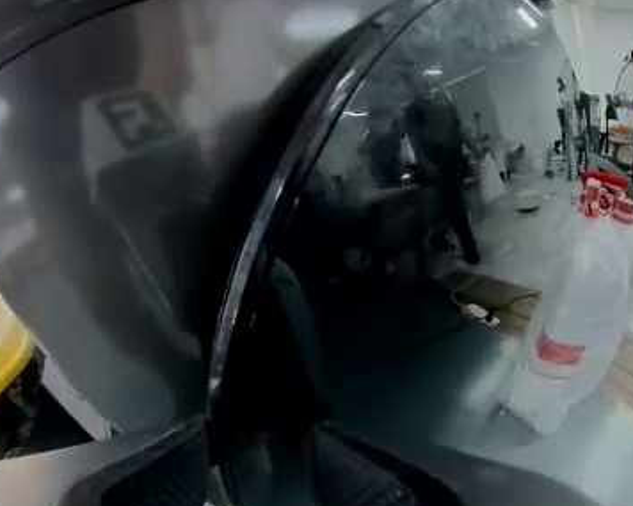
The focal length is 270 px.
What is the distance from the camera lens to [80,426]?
283mm

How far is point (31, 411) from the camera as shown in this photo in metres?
0.190

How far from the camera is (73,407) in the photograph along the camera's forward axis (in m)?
0.290

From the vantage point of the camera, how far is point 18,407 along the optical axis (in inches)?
6.94

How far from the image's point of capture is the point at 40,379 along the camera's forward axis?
0.762 feet
